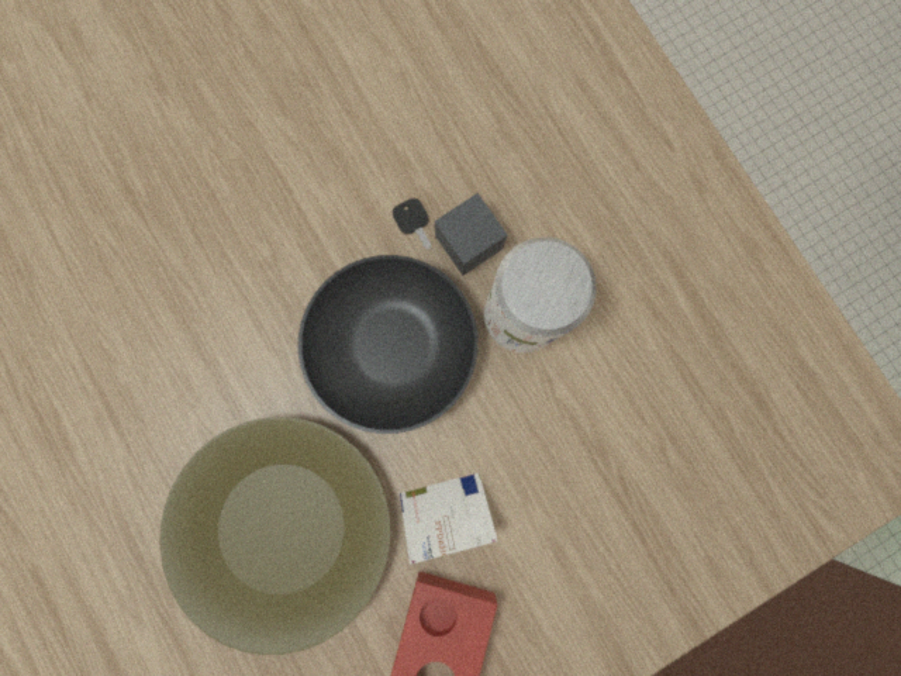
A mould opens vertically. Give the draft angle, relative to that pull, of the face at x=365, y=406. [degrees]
48

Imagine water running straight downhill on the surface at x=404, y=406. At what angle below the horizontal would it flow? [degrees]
39

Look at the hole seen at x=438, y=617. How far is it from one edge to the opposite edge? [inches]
1.1

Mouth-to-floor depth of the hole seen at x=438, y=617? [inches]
0.4

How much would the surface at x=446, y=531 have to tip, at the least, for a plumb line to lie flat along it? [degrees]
49

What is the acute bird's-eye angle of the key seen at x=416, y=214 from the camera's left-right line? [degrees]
62

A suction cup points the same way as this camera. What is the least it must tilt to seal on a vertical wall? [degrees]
83

